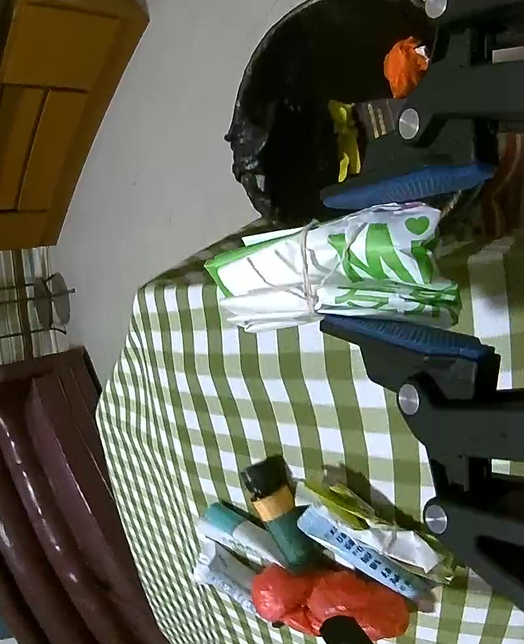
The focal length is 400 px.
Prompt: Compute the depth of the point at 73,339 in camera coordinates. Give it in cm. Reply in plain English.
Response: The camera is 200.3 cm from the point at 73,339.

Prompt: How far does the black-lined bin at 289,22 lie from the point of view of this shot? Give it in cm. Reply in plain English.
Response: It's about 26.6 cm away.

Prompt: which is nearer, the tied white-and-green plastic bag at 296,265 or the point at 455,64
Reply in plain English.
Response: The point at 455,64, by the look of it.

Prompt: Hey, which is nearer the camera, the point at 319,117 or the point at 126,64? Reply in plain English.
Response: The nearer one is the point at 319,117.

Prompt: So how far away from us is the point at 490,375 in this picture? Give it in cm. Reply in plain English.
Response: 6.6 cm.

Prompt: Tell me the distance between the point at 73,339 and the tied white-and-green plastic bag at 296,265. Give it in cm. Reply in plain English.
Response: Estimated: 214.7 cm.

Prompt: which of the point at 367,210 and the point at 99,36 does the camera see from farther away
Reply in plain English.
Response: The point at 99,36 is deeper.

